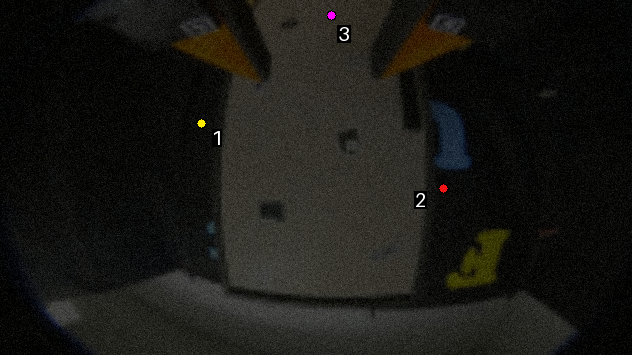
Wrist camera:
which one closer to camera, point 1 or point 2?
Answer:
point 2
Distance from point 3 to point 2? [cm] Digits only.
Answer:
70.8
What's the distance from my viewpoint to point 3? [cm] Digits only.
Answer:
35.0
